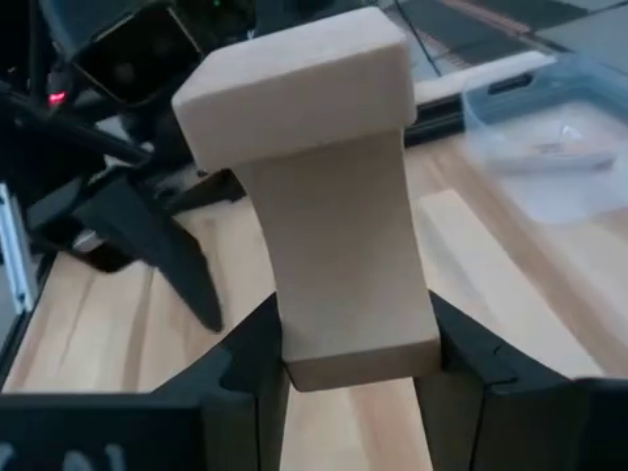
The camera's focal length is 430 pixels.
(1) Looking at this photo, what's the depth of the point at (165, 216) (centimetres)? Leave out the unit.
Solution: 18.8
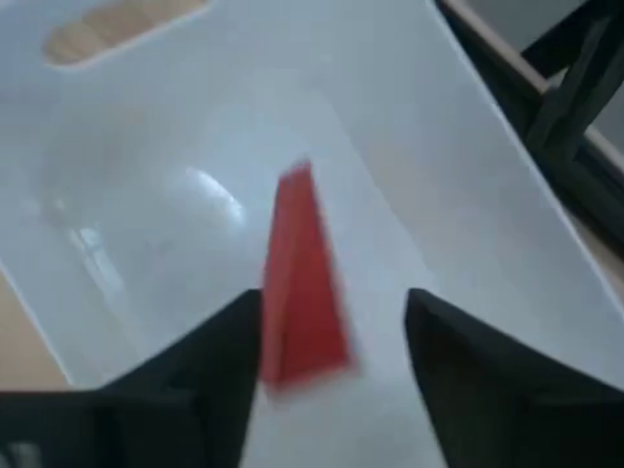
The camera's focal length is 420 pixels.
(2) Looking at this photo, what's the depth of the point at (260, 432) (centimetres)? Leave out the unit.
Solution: 17.3
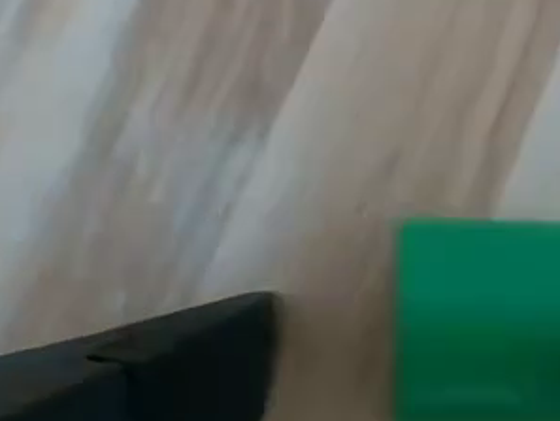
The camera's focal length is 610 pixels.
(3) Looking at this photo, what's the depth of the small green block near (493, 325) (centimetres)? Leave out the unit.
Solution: 8.6
